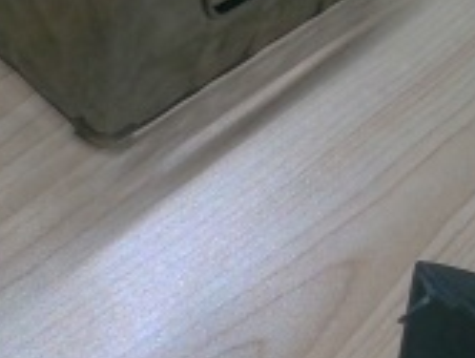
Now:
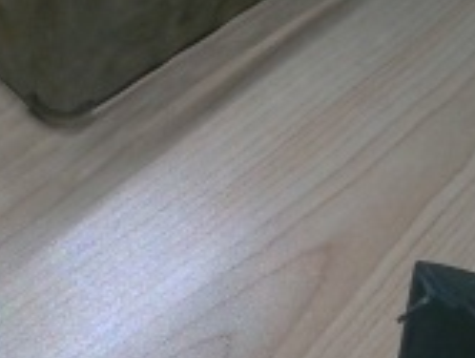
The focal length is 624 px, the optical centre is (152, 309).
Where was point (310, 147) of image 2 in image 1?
[336, 168]
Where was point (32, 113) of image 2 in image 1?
[79, 134]
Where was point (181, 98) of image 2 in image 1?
[216, 122]
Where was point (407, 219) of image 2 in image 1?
[427, 236]
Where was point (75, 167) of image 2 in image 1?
[119, 184]
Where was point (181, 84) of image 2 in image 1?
[216, 109]
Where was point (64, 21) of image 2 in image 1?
[114, 52]
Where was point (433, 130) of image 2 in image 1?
[452, 153]
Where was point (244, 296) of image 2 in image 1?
[275, 305]
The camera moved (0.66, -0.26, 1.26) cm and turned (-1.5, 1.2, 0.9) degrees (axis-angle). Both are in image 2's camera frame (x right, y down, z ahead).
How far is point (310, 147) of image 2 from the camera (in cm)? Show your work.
Same point in image 1: (336, 168)
Lens distortion: small
Corrected for the turn = (336, 168) rotated by (1.5, -1.2, -0.9) degrees = (321, 149)
Disparity in x = 321 - 310 = 11 px
Pixels from centre = 321 - 152 = 169 px
Depth = (focal length × move right - pixels from centre × move ahead) / disparity = (624 × 0.66 - 169 × 1.26) / 11 = (411.84 - 212.94) / 11 = 198.9 / 11 = 18.1 cm
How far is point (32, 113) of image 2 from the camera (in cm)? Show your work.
Same point in image 1: (79, 134)
Lens distortion: small
Corrected for the turn = (79, 134) rotated by (1.5, -1.2, -0.9) degrees = (62, 117)
Disparity in x = 62 - 32 = 30 px
Pixels from centre = 62 - 152 = -90 px
Depth = (focal length × move right - pixels from centre × move ahead) / disparity = (624 × 0.66 - (-90) × 1.26) / 30 = (411.84 - (-113.4)) / 30 = 525.24 / 30 = 17.5 cm
